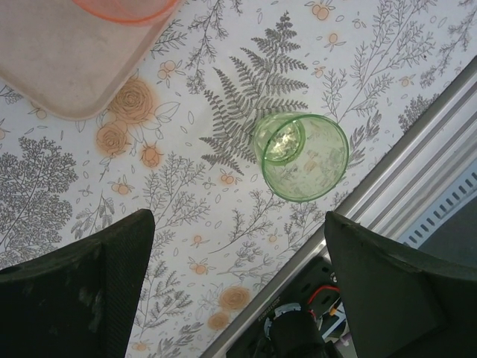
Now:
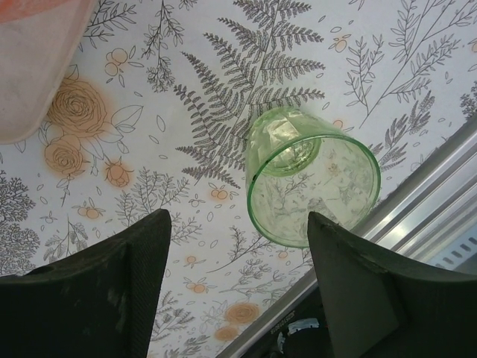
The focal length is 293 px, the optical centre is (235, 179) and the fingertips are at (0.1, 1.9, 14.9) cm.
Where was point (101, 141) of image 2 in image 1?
[143, 127]
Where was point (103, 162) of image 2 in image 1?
[141, 145]
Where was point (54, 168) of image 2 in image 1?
[102, 147]
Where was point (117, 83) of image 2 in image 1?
[164, 85]
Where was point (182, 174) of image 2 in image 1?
[201, 159]
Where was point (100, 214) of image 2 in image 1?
[130, 190]
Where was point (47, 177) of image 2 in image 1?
[94, 154]
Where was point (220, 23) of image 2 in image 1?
[241, 51]
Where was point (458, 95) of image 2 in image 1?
[396, 114]
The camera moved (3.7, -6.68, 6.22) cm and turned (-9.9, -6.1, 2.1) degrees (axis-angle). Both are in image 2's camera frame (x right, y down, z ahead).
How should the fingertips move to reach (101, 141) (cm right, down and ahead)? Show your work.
Match in image 1: (143, 127)
Lens distortion: small
Corrected for the turn = (143, 127) rotated by (9.9, 6.1, -2.1) degrees = (170, 78)
Parallax in x = 170 - 101 = 69 px
Pixels from centre = 170 - 235 = -65 px
Depth = (focal length * move right - pixels from centre * move ahead) / parallax = (293 * 3.7 - (-65) * 6.22) / 69 = (1084.1 - (-404.3)) / 69 = 1488.4 / 69 = 21.6 cm
Right of the camera = (x - centre x) * depth / focal length = (101 - 235) * 21.6 / 293 = -9.9 cm
Down from the camera = (y - centre y) * depth / focal length = (141 - 179) * 21.6 / 293 = -2.8 cm
From the fingertips = (right, down, depth) - fingertips = (-9.9, -2.8, 21.6) - (0.1, 1.9, 14.9) = (-10.0, -4.7, 6.7) cm
Between the fingers? no
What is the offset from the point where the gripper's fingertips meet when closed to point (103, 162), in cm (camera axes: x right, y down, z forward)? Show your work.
Match in image 1: (141, 145)
Lens distortion: small
Corrected for the turn = (141, 145) rotated by (9.9, 6.1, -2.1) degrees = (170, 97)
Parallax in x = 170 - 103 = 67 px
Pixels from centre = 170 - 235 = -65 px
Depth = (focal length * move right - pixels from centre * move ahead) / parallax = (293 * 3.7 - (-65) * 6.22) / 67 = (1084.1 - (-404.3)) / 67 = 1488.4 / 67 = 22.2 cm
Right of the camera = (x - centre x) * depth / focal length = (103 - 235) * 22.2 / 293 = -10.0 cm
Down from the camera = (y - centre y) * depth / focal length = (162 - 179) * 22.2 / 293 = -1.3 cm
From the fingertips = (right, down, depth) - fingertips = (-10.0, -1.3, 22.2) - (0.1, 1.9, 14.9) = (-10.1, -3.2, 7.3) cm
Between the fingers? no
